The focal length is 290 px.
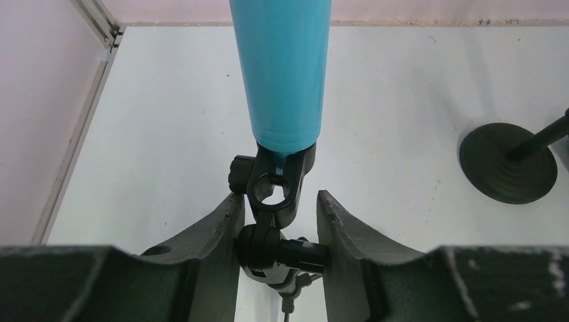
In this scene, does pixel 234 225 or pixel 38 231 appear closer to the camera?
pixel 234 225

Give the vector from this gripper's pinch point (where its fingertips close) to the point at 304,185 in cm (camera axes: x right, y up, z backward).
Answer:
(2.5, -1.2, -21.8)

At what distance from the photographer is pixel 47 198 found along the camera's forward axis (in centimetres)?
40.2

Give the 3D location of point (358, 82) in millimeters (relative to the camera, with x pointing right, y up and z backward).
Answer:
(108, 119, -433)

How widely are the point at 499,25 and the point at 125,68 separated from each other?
2.054ft

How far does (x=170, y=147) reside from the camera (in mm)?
396

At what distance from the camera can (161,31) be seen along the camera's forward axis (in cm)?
49.2

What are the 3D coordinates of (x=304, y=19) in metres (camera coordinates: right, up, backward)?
(0.005, 0.042, -0.085)

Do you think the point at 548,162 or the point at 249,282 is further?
the point at 548,162

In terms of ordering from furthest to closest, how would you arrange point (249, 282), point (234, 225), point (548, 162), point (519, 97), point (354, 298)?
point (519, 97) > point (548, 162) > point (249, 282) > point (234, 225) > point (354, 298)

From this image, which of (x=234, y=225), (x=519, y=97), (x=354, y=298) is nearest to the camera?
(x=354, y=298)

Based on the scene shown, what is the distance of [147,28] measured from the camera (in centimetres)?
49.6

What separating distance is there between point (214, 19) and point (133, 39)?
0.465 ft

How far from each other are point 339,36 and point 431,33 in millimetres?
151

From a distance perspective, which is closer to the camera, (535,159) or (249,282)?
(249,282)

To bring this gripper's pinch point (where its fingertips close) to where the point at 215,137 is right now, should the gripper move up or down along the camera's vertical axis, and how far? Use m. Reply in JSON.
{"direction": "up", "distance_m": 0.052}

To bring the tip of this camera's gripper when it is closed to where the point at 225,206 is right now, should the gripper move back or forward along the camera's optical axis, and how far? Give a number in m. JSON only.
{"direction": "back", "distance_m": 0.030}

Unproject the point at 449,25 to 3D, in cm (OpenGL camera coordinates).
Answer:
(27.8, 23.2, -48.7)

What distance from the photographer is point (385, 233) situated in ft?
1.11

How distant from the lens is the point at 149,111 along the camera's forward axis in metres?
0.42

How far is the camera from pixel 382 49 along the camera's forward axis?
0.46m

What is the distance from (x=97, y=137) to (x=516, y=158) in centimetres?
55.2

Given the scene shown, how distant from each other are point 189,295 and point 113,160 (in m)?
0.40

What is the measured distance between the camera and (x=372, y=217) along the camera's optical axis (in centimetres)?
34.8

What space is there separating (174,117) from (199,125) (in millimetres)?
40

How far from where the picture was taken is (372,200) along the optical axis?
1.169ft

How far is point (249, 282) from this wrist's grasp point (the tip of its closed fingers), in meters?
0.21
